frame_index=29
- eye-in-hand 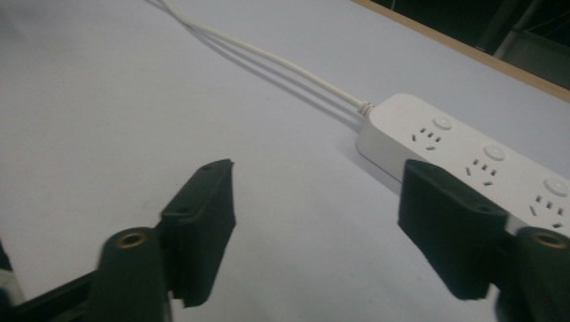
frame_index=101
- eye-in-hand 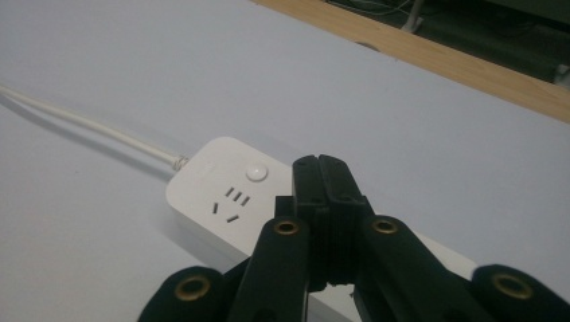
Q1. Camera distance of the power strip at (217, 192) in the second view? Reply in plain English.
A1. About 190 millimetres.

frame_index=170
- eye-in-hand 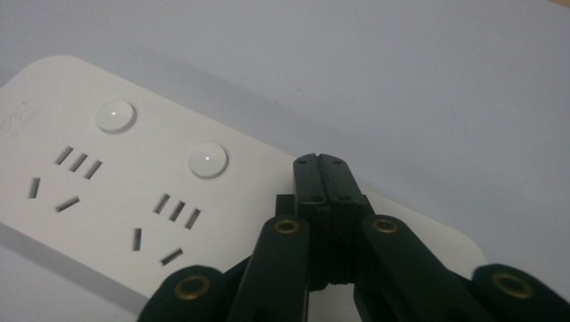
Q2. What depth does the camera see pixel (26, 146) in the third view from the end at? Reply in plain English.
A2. I'd estimate 198 millimetres.

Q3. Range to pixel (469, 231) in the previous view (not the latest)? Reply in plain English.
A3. Its depth is about 217 millimetres.

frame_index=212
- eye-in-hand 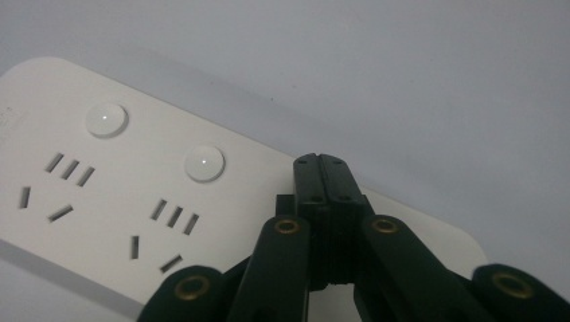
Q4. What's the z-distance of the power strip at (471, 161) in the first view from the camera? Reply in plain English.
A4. It's 203 millimetres away.

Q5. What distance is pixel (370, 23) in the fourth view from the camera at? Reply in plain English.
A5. Its depth is about 183 millimetres.

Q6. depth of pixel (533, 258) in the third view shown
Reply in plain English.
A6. It's about 144 millimetres away.

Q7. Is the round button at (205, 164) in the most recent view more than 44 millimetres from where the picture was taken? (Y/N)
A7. Y.

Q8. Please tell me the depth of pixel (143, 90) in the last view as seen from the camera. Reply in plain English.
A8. Roughly 151 millimetres.

